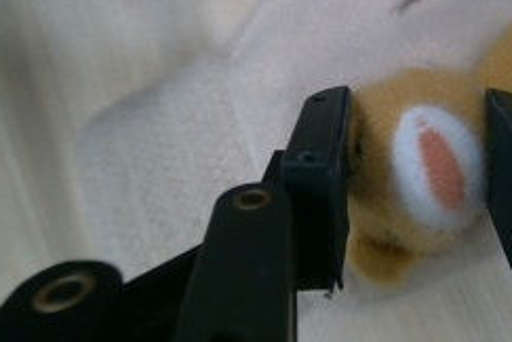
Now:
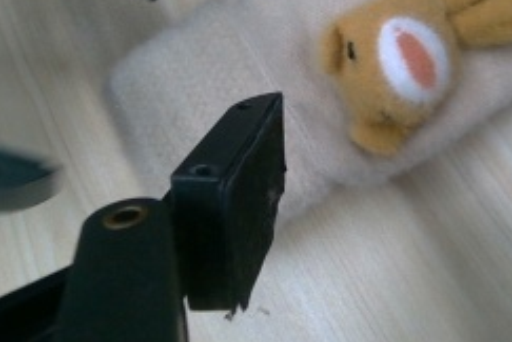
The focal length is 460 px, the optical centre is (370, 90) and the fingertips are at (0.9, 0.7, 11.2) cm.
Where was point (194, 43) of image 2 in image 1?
[183, 105]
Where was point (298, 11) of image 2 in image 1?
[302, 85]
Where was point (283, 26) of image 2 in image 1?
[282, 101]
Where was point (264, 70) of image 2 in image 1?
[254, 152]
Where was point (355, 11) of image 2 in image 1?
[371, 90]
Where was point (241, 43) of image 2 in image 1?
[234, 113]
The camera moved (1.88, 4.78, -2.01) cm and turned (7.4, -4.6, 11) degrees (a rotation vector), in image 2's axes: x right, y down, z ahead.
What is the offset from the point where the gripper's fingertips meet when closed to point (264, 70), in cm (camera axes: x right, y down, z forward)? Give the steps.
Match in image 1: (254, 152)
Lens distortion: small
Corrected for the turn = (254, 152) rotated by (-7.4, 4.6, -11) degrees = (309, 230)
Disparity in y = 230 - 70 = 160 px
Pixels from centre = 230 - 90 = 140 px
Depth = (focal length * move down - pixels from centre * move ahead) / disparity = (460 * 4.78 - 140 * (-2.01)) / 160 = (2198.8 - (-281.4)) / 160 = 2480.2 / 160 = 15.5 cm
Right of the camera = (x - centre x) * depth / focal length = (264 - 370) * 15.5 / 460 = -3.6 cm
Down from the camera = (y - centre y) * depth / focal length = (70 - 90) * 15.5 / 460 = -0.7 cm
From the fingertips = (right, down, depth) - fingertips = (-3.6, -0.7, 15.5) - (0.9, 0.7, 11.2) = (-4.5, -1.4, 4.3) cm
Between the fingers? no
